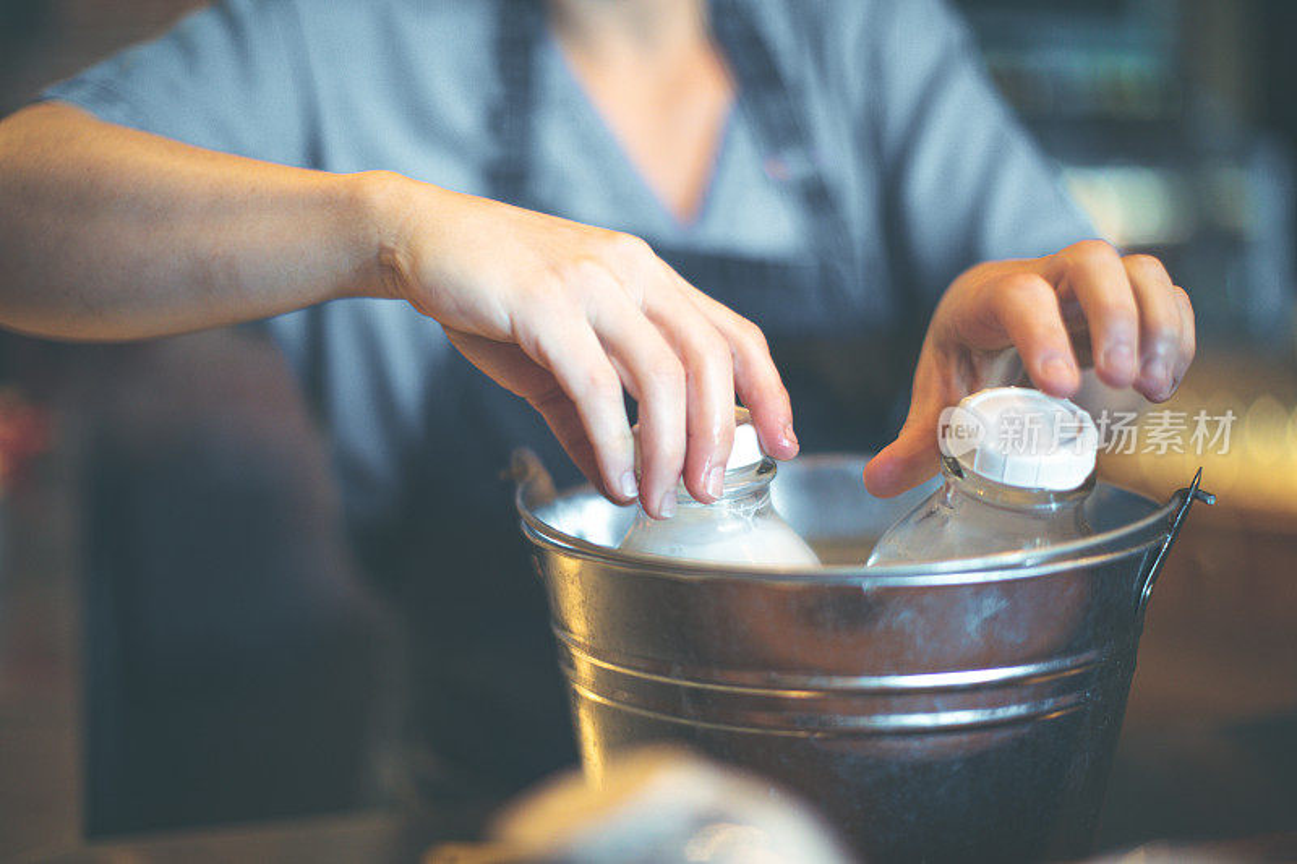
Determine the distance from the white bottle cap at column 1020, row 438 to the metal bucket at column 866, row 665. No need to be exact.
Straight line: 10 cm.
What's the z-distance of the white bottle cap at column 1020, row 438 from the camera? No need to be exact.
That's 54 cm.
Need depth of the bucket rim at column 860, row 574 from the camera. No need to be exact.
The depth is 49 cm.
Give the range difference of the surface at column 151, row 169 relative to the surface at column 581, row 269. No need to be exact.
It's 13 cm farther away.
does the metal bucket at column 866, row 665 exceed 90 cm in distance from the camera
No
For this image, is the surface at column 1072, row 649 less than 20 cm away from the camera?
No
